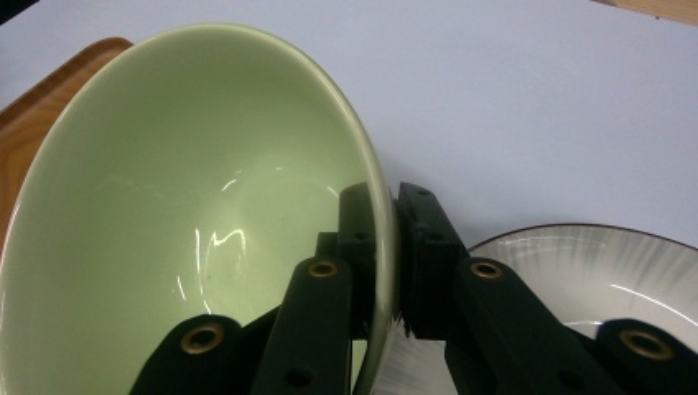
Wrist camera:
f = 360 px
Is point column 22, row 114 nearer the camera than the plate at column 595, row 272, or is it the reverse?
plate at column 595, row 272

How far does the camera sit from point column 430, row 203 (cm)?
9

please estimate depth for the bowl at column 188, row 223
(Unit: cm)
17

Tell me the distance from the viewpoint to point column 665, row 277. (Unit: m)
0.15

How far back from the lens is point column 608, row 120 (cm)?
22

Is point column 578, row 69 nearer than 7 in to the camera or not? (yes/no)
No.

